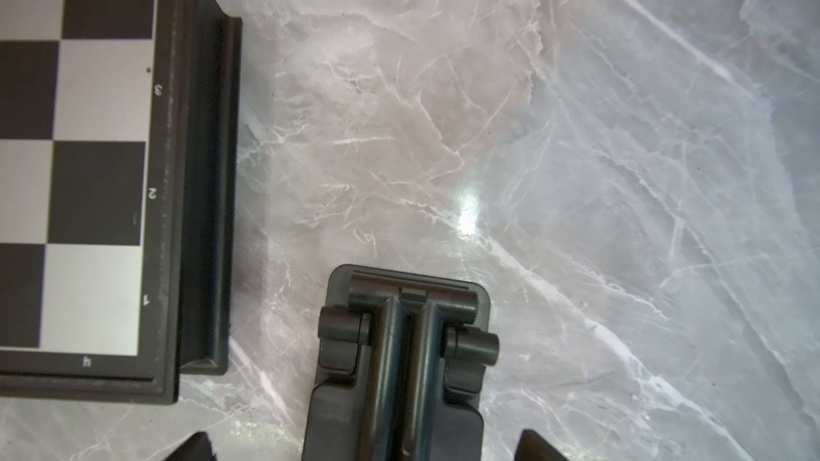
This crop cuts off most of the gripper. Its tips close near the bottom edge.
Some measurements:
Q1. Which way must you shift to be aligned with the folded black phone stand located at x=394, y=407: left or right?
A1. right

